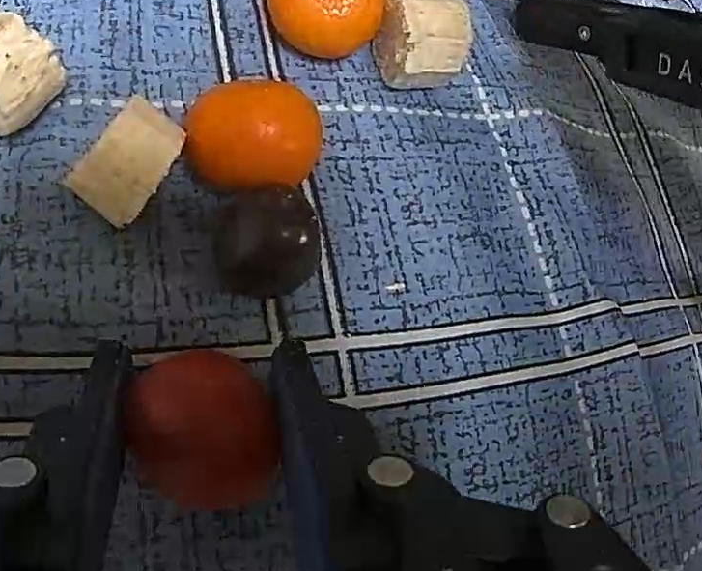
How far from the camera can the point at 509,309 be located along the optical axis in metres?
0.166

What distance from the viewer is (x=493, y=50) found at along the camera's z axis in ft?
0.680

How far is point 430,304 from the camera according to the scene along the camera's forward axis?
157mm

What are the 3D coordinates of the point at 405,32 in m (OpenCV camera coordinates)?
(0.018, -0.072, 0.161)

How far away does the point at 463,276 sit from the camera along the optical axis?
0.539 feet

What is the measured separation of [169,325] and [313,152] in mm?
52

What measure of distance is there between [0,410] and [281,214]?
0.073m

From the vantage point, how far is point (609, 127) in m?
0.219

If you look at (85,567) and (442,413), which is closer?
(85,567)

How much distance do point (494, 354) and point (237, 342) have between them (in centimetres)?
7.0

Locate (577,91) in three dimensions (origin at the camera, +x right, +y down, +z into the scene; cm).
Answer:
(9.6, -7.4, 22.1)

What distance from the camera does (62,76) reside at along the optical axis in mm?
126

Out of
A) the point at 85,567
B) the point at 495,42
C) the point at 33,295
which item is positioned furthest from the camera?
the point at 495,42

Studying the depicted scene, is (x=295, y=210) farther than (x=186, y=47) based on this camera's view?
No

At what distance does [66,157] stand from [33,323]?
0.044m

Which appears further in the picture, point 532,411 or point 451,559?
point 532,411

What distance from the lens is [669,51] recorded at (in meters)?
0.137

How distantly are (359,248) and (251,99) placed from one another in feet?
0.161

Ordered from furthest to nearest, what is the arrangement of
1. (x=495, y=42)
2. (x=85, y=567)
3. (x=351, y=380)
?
(x=495, y=42) > (x=351, y=380) > (x=85, y=567)

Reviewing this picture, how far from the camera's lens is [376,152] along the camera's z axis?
0.554 feet

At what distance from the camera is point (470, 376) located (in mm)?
154

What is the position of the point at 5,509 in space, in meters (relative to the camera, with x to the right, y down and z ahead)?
(-0.042, 0.031, 0.063)

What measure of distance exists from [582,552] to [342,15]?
0.146 meters
